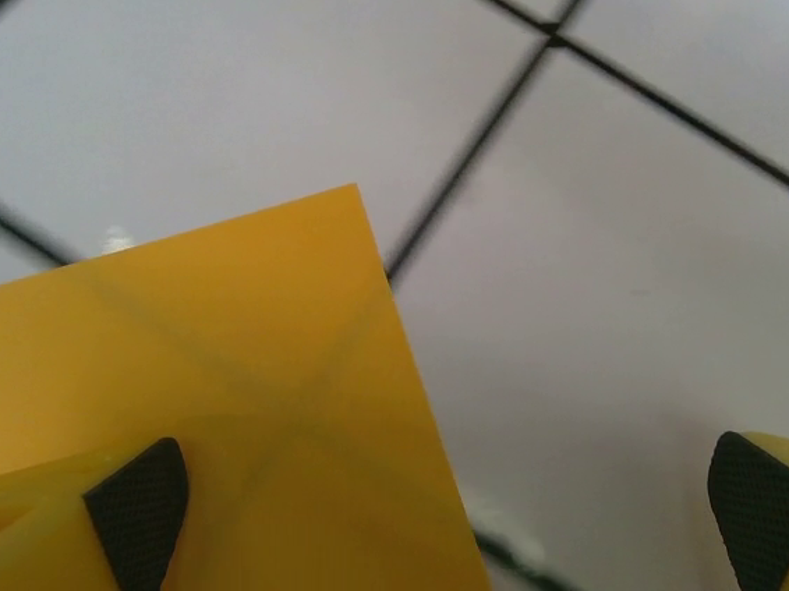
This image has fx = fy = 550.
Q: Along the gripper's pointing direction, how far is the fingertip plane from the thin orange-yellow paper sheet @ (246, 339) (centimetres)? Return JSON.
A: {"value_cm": 2}
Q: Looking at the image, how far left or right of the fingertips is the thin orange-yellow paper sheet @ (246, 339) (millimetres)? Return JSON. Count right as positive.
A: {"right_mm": -38}
